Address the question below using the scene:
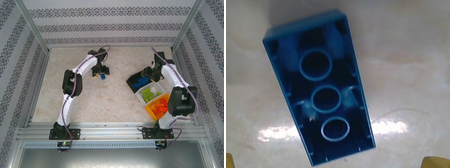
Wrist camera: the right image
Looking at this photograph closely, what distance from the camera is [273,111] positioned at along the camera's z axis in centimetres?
12.2

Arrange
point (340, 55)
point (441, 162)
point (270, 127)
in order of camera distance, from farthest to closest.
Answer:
point (270, 127), point (340, 55), point (441, 162)

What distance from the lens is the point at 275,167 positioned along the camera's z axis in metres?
0.138

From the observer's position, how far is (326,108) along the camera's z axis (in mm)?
103

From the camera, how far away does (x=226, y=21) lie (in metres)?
0.100

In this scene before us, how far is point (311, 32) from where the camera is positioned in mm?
101

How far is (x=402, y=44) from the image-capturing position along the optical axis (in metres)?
0.119

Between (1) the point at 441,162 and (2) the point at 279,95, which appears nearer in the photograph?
(1) the point at 441,162

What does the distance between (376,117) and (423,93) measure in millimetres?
29

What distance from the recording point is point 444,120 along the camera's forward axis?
14.5cm

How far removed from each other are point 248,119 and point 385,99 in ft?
0.240

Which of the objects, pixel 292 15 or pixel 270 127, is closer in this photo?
pixel 292 15

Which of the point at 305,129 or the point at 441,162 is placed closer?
the point at 441,162

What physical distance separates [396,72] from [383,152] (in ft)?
0.170

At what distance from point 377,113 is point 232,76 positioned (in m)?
0.078

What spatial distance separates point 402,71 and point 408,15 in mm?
28

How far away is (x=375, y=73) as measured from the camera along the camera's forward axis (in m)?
0.124

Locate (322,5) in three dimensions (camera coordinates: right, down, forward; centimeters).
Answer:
(-0.7, -3.4, 10.5)

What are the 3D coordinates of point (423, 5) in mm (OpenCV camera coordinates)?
(40, -37, 113)

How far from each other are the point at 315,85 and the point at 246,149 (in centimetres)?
6.1

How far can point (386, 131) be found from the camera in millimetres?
141

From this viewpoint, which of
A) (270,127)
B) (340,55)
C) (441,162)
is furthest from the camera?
(270,127)

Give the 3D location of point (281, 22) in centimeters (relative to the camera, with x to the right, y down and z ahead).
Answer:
(-2.5, -2.7, 10.5)
